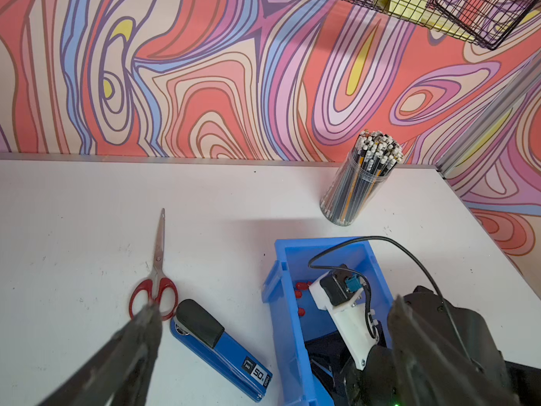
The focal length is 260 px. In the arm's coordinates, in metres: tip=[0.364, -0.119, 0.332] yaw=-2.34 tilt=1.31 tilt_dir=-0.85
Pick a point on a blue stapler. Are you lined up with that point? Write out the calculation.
Blue stapler: at (197, 329)
Where the gripper would land if lowered straight down: below the picture
Offset right in the picture: about -0.018 m
Offset up in the picture: about 0.073 m
Picture right, in the arm's axes = (cos(yaw), sin(yaw)) = (cos(-2.34), sin(-2.34)) = (-0.696, -0.718)
Picture up, in the arm's axes = (-sin(yaw), cos(yaw)) = (0.718, -0.696)
Move = offset right * picture right + offset up * picture up = -0.018 * (-0.696, -0.718) + 0.073 * (0.718, -0.696) = (0.065, -0.038) m
Goal = tip + move = (0.364, -0.119) + (0.065, -0.038) = (0.429, -0.157) m
Distance to move = sqrt(0.065^2 + (-0.038)^2) = 0.075 m
Lined up (within 0.02 m)? 0.075 >= 0.02, so no
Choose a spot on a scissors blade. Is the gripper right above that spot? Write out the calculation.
Scissors blade: at (161, 223)
Where the gripper would land if lowered straight down: below the picture
Offset right in the picture: about -0.111 m
Offset up in the picture: about 0.242 m
Picture right, in the arm's axes = (cos(yaw), sin(yaw)) = (cos(-2.34), sin(-2.34)) = (-0.696, -0.718)
Picture up, in the arm's axes = (-sin(yaw), cos(yaw)) = (0.718, -0.696)
Move = offset right * picture right + offset up * picture up = -0.111 * (-0.696, -0.718) + 0.242 * (0.718, -0.696) = (0.251, -0.089) m
Goal = tip + move = (0.364, -0.119) + (0.251, -0.089) = (0.615, -0.208) m
Distance to move = sqrt(0.251^2 + (-0.089)^2) = 0.266 m
Lined up (within 0.02 m)? 0.266 >= 0.02, so no
